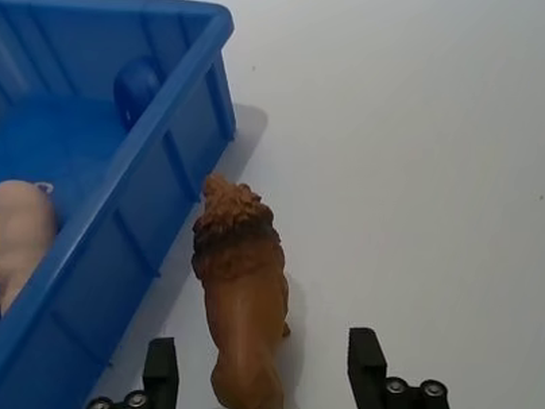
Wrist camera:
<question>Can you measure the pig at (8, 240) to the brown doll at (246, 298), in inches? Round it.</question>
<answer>5 inches</answer>
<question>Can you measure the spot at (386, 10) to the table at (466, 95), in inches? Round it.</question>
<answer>4 inches</answer>
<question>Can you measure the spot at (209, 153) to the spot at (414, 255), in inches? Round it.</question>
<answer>5 inches</answer>
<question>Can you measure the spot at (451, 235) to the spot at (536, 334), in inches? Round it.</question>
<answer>2 inches</answer>
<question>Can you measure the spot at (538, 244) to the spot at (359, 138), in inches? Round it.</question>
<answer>4 inches</answer>
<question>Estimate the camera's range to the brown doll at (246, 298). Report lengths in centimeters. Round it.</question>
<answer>18 centimeters</answer>
